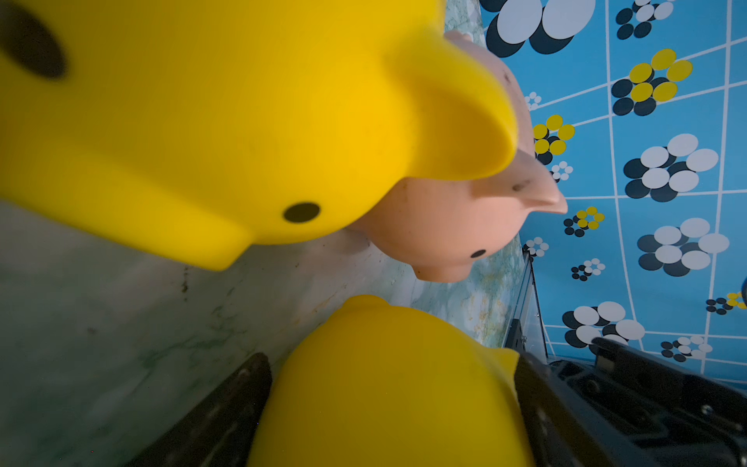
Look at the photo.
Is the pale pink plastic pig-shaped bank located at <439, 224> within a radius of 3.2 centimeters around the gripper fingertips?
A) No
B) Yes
A
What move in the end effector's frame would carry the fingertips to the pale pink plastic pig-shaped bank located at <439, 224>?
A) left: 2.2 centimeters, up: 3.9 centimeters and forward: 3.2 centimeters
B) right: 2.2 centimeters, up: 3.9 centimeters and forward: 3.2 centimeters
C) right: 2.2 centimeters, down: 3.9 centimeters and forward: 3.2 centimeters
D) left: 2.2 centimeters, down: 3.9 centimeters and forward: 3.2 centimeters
B
